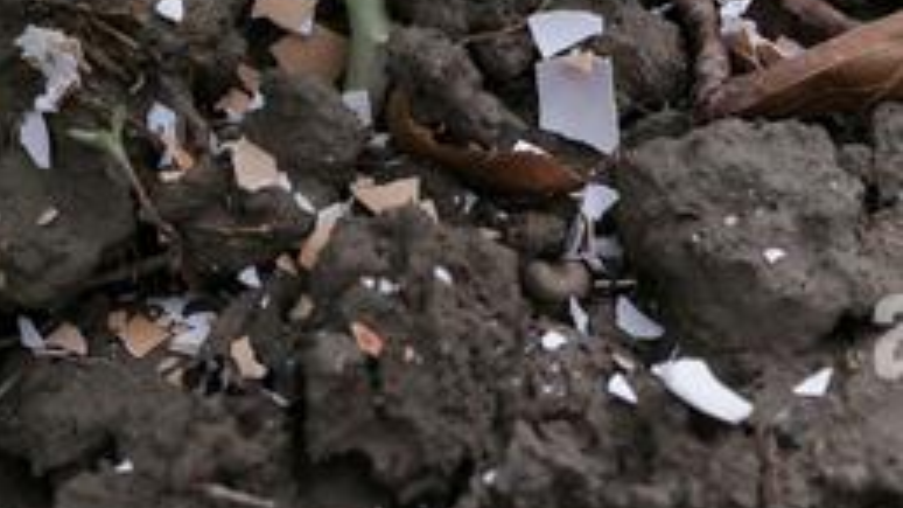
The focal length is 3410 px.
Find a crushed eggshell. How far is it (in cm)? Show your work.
Pixel: (579, 99)
Opposite edges: (558, 61), (607, 152)
Size in pixels = sqrt((607 - 558)^2 + (152 - 61)^2) = 103 px
Real size ≈ 2.5 cm
Distance from the camera = focal length * real size / size in pixels = 3410 * 2.5 / 103 = 82.8 cm
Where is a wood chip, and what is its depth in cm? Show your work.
Pixel: (484, 162)
Opposite edges: (390, 127), (572, 190)
Size in pixels = sqrt((572 - 390)^2 + (190 - 127)^2) = 193 px
Real size ≈ 4.6 cm
Distance from the camera = focal length * real size / size in pixels = 3410 * 4.6 / 193 = 81.3 cm
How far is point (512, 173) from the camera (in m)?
0.81
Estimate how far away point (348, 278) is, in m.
0.78
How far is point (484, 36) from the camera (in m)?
0.84
